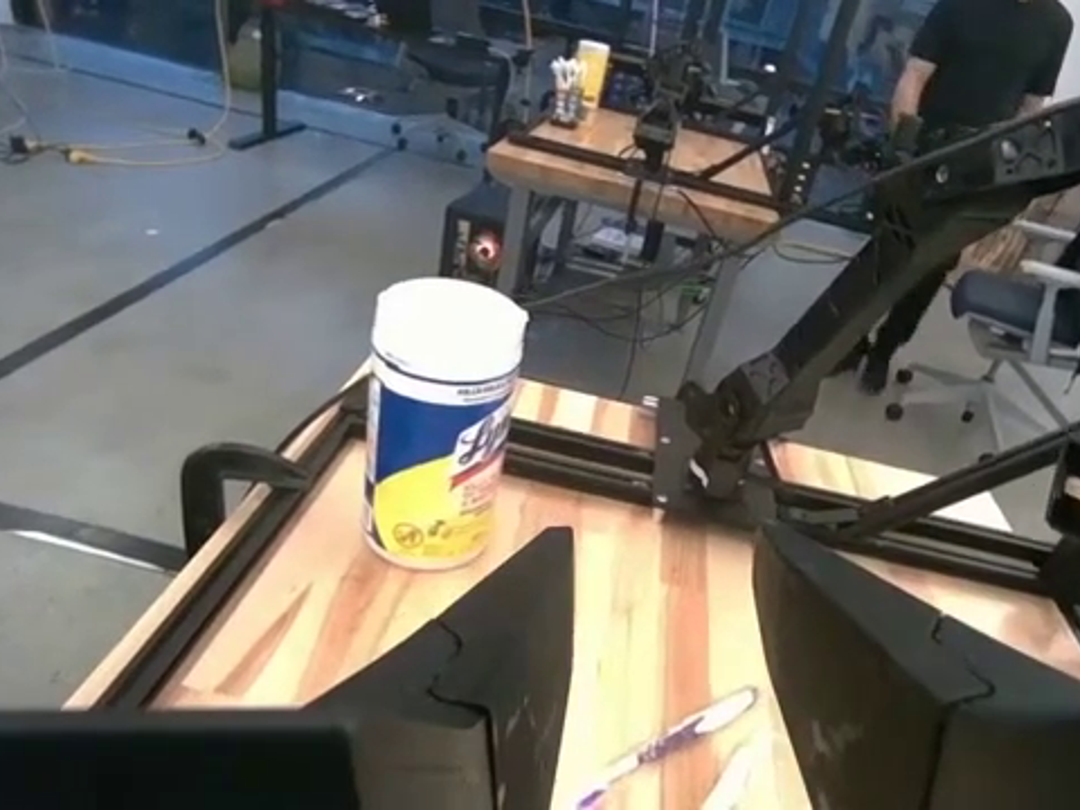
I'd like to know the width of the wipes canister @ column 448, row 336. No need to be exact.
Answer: 4 inches.
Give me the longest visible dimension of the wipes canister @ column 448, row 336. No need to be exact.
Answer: 9 inches.
